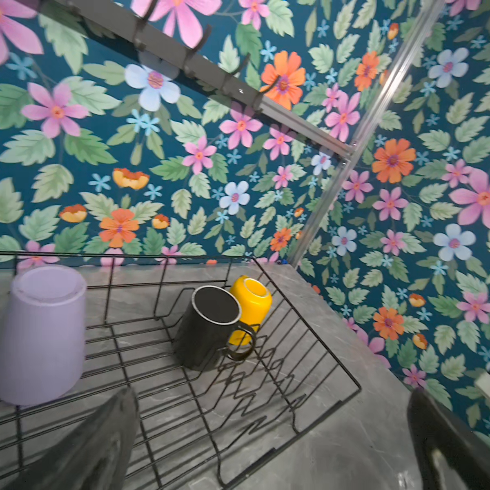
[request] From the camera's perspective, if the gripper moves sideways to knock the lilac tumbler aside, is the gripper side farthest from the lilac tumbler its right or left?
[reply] right
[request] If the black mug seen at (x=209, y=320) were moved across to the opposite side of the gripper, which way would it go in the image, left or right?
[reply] right
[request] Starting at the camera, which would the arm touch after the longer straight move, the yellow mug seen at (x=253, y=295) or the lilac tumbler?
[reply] the yellow mug
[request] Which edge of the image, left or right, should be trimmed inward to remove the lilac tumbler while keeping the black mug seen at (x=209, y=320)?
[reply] left
